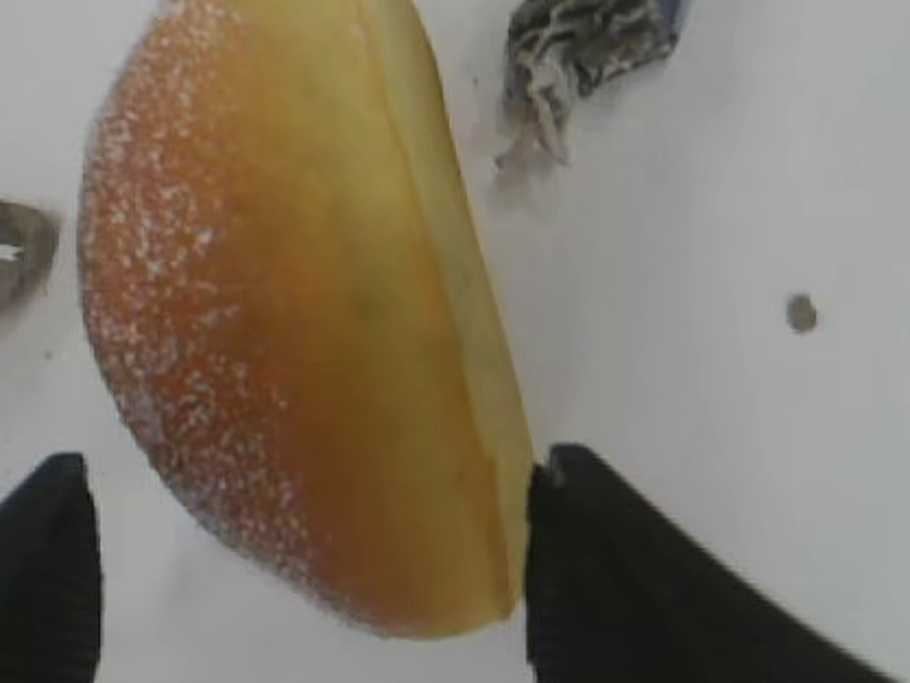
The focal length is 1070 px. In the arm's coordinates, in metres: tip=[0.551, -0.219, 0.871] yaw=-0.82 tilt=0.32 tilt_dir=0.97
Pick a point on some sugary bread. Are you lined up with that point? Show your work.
Sugary bread: pixel (293, 256)
Where the gripper would land: (318, 420)
Gap right in the picture ~ -0.004 m
Gap up in the picture ~ 0.023 m
Picture right, in the arm's axes = (cos(yaw), sin(yaw)) = (cos(-0.82), sin(-0.82)) = (0.682, -0.731)
Picture up, in the arm's axes = (-sin(yaw), cos(yaw)) = (0.731, 0.682)
Move = gap right * picture right + gap up * picture up = -0.004 * (0.682, -0.731) + 0.023 * (0.731, 0.682) = (0.014, 0.019) m
Target = tip + move = (0.551, -0.219) + (0.014, 0.019) = (0.565, -0.200) m
Distance to move = sqrt(0.014**2 + 0.019**2) = 0.024 m
Lined up (within 0.02 m)? 0.024 >= 0.02, so no
